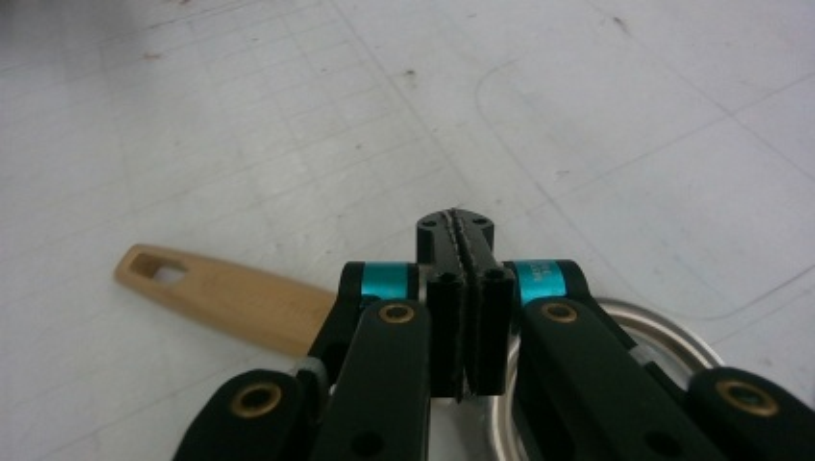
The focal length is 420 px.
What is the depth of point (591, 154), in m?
0.177
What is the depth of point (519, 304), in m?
0.078
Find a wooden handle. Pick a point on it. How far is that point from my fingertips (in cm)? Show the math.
Where the fingertips would meet: at (440, 254), depth ≈ 11.2 cm
Wooden handle: at (252, 302), depth ≈ 13.7 cm
Ahead = object depth - fingertip depth = 13.7 - 11.2 = 2.5 cm
Right of the fingertips ≈ -6.0 cm
Down from the fingertips ≈ 1.7 cm
Total distance = √(ahead² + right² + down²) = √(2.5² + (-6.0)² + 1.7²) = 6.7 cm
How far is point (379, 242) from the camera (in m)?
0.158
